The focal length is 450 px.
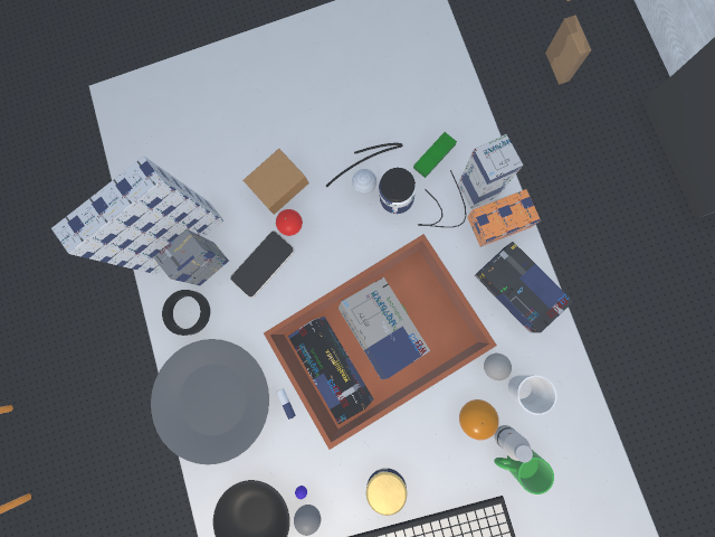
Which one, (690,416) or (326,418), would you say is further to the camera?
(690,416)

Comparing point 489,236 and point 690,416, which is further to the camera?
point 690,416

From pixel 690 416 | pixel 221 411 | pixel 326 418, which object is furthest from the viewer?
pixel 690 416

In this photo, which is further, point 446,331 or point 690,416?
point 690,416

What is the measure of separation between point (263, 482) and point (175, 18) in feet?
7.036

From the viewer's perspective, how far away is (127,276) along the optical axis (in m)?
1.974

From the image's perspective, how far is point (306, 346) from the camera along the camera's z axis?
3.045 ft

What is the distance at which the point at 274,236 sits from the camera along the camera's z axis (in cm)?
103.6

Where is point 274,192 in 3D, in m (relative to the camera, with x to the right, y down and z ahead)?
(-0.188, -0.170, 1.005)

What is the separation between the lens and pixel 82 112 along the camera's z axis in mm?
2102

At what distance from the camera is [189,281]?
975mm

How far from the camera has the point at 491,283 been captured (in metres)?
0.932

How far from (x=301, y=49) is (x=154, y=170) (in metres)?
0.541

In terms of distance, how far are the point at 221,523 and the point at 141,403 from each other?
114.2cm

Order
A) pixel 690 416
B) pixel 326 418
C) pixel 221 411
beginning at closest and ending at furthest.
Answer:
pixel 326 418
pixel 221 411
pixel 690 416

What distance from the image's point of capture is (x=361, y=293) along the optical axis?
0.855m

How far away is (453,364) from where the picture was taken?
0.887 metres

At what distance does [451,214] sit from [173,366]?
0.719 metres

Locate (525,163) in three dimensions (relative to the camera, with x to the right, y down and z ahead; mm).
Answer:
(722, -449, 1912)

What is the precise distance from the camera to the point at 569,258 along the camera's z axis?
184.4 centimetres

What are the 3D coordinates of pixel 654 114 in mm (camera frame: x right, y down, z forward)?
(1240, -642, 1860)

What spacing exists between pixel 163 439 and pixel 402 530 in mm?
549

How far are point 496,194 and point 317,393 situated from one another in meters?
0.589
